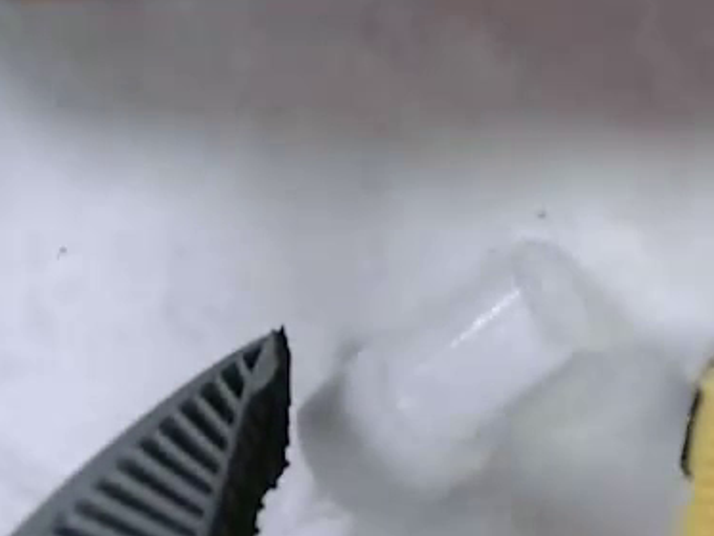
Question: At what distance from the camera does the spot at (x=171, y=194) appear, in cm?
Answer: Approximately 13.6 cm

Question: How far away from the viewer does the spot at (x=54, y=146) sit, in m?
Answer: Approximately 0.138 m

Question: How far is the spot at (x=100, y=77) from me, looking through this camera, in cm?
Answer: Approximately 13.1 cm

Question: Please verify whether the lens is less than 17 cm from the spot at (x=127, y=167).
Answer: Yes

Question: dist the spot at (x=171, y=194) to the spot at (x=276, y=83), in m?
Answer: Approximately 0.026 m

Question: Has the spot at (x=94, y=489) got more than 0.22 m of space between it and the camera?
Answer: No

